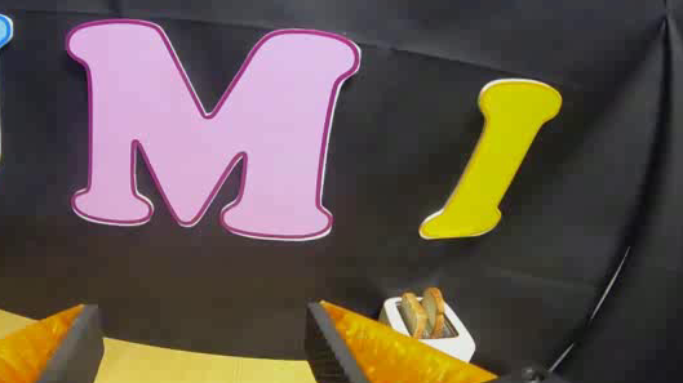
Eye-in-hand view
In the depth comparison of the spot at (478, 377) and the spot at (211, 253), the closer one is the spot at (478, 377).
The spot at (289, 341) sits 714 mm from the camera.
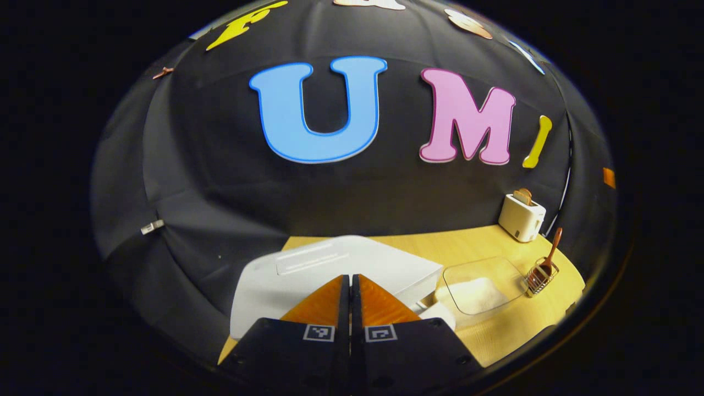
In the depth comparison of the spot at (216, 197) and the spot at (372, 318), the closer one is the spot at (372, 318).
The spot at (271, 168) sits 431 mm from the camera.
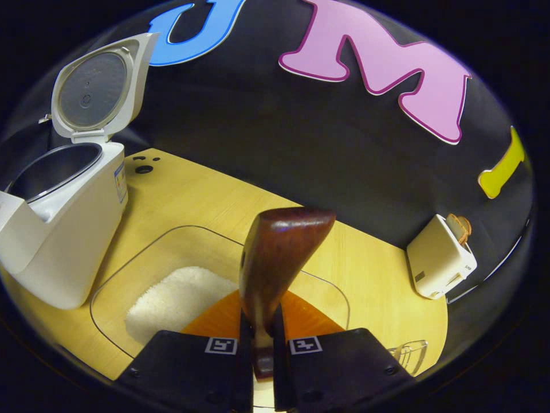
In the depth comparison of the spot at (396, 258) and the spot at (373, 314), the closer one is the spot at (373, 314).
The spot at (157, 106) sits 347 mm from the camera.
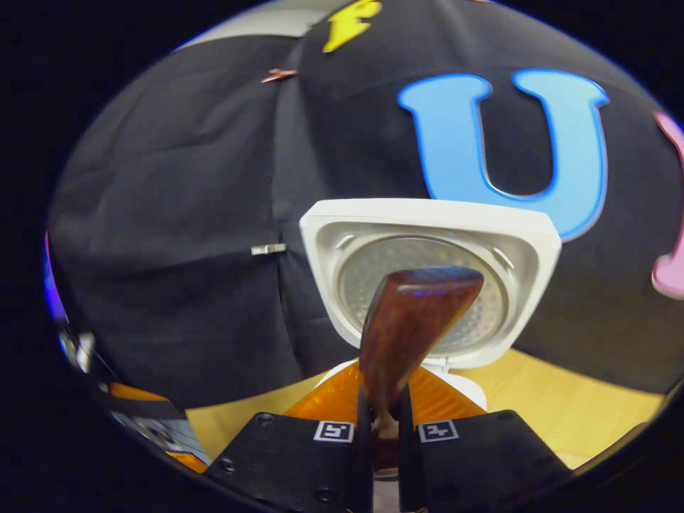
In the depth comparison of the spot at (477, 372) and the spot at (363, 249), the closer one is the spot at (363, 249).
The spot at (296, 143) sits 656 mm from the camera.
